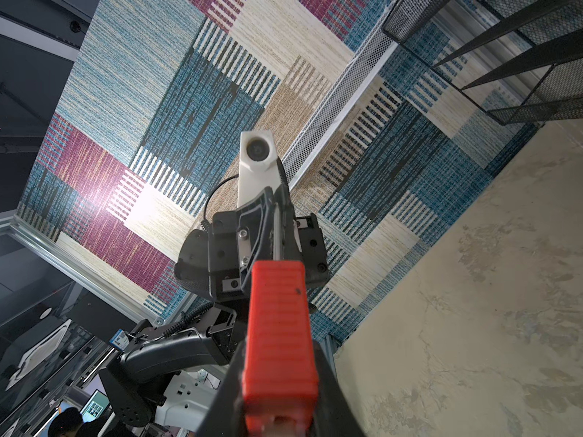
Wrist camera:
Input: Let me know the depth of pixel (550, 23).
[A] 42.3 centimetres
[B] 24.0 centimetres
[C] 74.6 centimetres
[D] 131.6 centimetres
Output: [A]
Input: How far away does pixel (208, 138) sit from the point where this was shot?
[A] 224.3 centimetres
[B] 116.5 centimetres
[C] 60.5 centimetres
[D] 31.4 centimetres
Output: [C]
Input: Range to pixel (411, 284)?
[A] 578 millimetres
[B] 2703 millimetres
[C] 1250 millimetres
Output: [A]
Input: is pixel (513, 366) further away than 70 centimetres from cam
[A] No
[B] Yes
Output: [A]
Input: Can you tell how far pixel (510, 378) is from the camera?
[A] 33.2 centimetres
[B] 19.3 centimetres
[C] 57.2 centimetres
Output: [A]
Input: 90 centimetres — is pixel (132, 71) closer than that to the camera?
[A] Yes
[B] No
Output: [A]
